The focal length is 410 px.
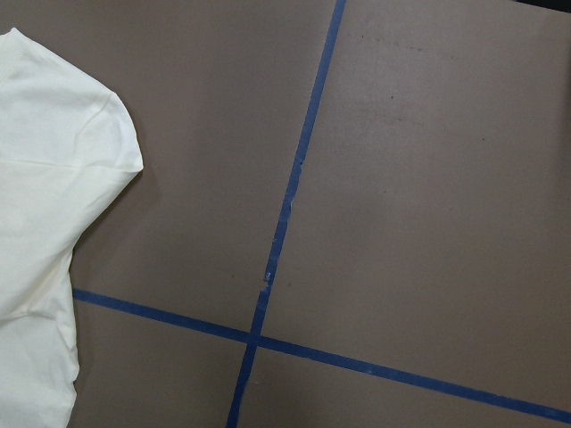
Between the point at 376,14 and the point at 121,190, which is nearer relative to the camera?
the point at 121,190

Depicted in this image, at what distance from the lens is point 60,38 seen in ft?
1.425

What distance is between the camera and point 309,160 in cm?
41.0

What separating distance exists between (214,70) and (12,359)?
33.9 cm

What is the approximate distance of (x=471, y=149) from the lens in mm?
410

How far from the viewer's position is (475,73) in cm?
42.1

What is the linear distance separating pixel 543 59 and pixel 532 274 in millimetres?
221

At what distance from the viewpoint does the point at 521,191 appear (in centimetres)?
40.3

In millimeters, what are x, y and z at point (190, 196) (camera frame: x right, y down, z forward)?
(-95, -16, 407)

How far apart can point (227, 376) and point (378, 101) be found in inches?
12.02

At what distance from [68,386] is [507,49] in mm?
542

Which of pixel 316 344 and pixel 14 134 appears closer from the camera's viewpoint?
pixel 316 344

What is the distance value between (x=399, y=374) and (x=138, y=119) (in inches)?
13.98

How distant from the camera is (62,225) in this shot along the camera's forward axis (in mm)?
401

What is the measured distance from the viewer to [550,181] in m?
0.404

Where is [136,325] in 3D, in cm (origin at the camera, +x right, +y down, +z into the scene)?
(-14.2, 10.6, 38.8)

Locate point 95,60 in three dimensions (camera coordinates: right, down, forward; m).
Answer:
(-0.200, -0.160, 0.430)

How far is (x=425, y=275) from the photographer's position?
1.287 feet

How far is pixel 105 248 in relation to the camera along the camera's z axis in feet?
1.314

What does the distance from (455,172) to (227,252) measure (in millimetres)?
236
